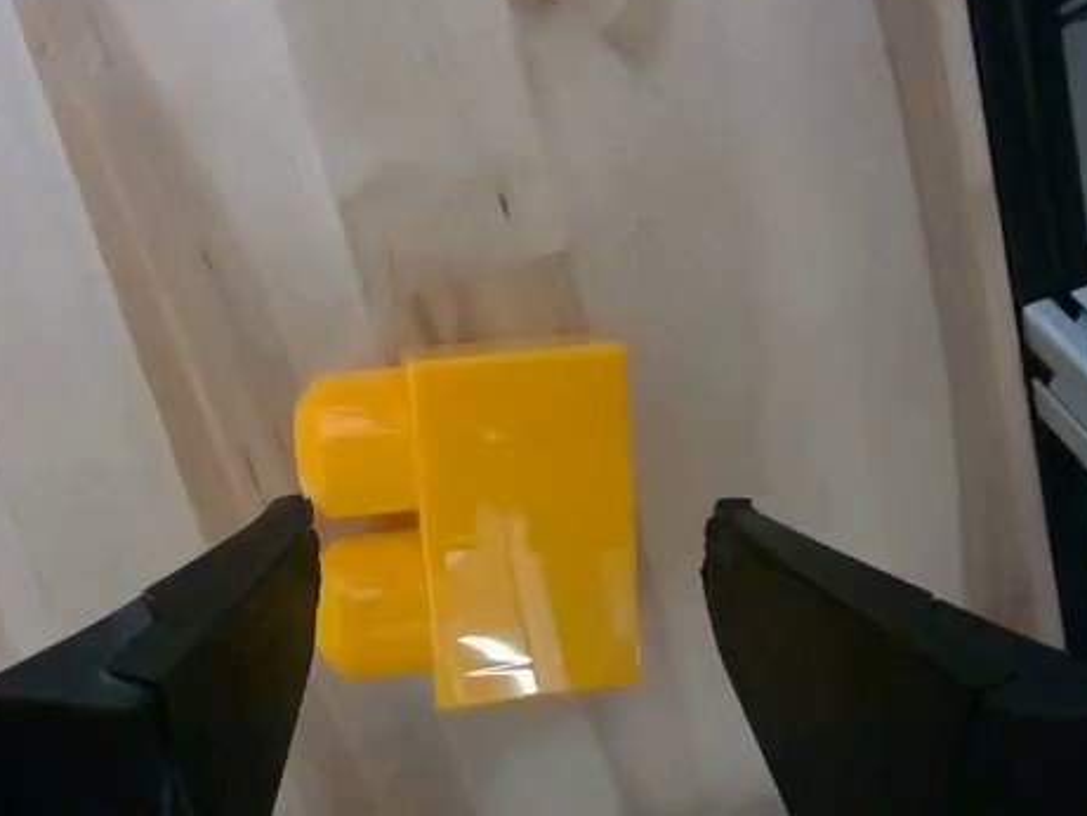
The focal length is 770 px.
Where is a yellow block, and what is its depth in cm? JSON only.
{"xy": [472, 437], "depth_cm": 12.7}
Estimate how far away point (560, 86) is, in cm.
15.2
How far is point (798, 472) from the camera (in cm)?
17.1
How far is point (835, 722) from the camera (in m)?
0.075
